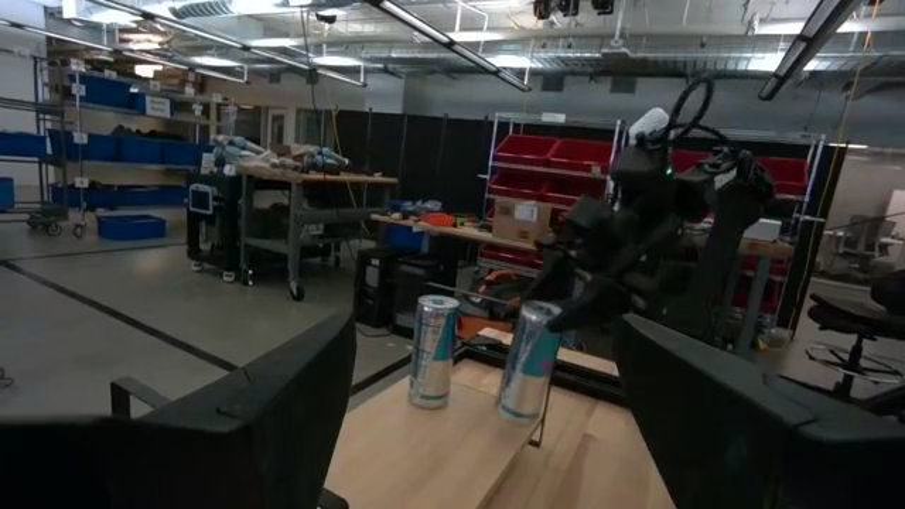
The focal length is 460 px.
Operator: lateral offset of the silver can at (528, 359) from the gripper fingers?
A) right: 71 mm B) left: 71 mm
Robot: A
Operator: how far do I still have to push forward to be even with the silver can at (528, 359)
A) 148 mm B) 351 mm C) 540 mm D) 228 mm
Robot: B
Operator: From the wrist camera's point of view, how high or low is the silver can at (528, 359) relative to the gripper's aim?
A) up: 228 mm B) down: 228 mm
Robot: B
